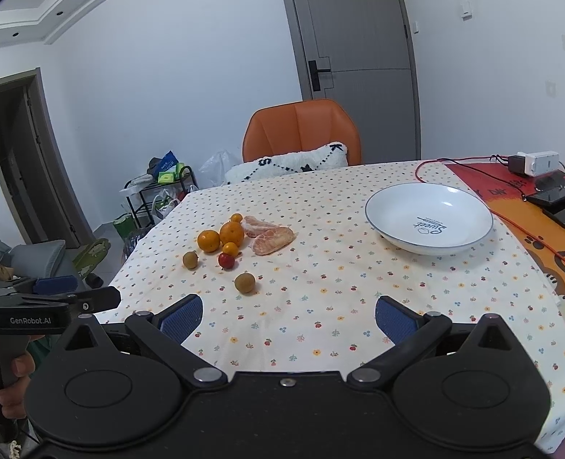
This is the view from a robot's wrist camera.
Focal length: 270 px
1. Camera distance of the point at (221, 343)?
27cm
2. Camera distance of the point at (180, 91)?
184cm
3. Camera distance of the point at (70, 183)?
214cm
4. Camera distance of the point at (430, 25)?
111cm
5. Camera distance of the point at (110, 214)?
249cm
